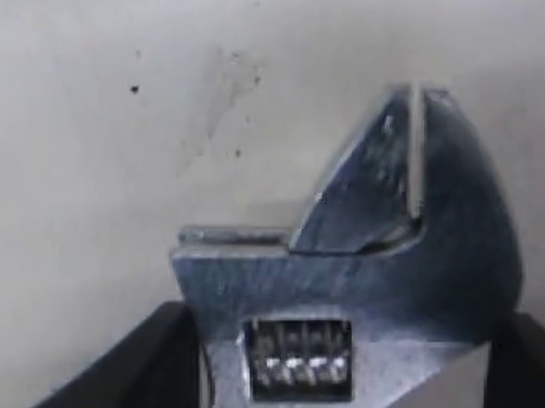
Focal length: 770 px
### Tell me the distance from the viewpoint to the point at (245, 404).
12.3 centimeters

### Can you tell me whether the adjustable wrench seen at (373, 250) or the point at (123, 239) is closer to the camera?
The adjustable wrench seen at (373, 250)

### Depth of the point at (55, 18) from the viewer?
14.0 centimeters

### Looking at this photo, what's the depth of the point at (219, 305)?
11.7 centimeters

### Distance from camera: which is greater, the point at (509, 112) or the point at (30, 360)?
The point at (30, 360)

